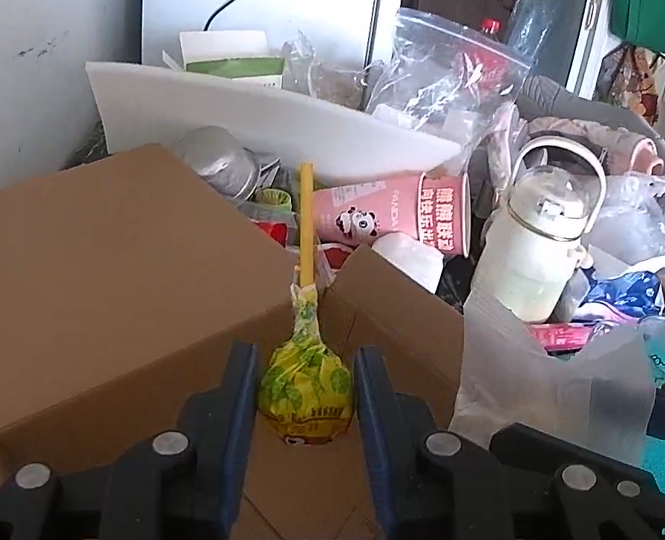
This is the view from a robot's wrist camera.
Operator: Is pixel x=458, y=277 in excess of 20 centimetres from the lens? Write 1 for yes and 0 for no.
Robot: 1
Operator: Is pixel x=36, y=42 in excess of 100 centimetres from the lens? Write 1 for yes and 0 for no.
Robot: 0
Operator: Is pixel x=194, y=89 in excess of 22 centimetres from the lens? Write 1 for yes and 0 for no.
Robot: 1
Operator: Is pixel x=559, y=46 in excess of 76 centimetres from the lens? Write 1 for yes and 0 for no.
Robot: 1
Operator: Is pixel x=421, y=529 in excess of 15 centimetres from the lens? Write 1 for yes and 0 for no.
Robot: 0
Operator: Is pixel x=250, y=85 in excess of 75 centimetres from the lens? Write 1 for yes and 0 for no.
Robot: 0
